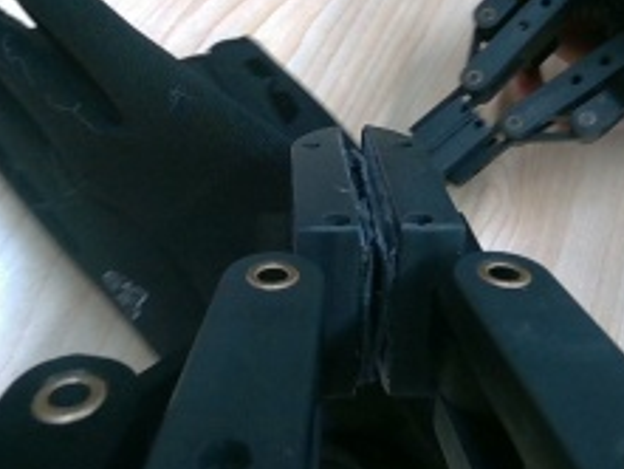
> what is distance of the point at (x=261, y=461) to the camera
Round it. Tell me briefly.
The point at (x=261, y=461) sits 5 cm from the camera.
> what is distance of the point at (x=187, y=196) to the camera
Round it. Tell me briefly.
The point at (x=187, y=196) sits 17 cm from the camera.
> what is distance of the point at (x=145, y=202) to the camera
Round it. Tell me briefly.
The point at (x=145, y=202) sits 18 cm from the camera.
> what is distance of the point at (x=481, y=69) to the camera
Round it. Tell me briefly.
The point at (x=481, y=69) sits 21 cm from the camera.
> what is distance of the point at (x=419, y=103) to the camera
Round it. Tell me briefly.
The point at (x=419, y=103) sits 26 cm from the camera.
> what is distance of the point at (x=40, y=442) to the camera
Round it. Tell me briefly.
The point at (x=40, y=442) sits 6 cm from the camera.
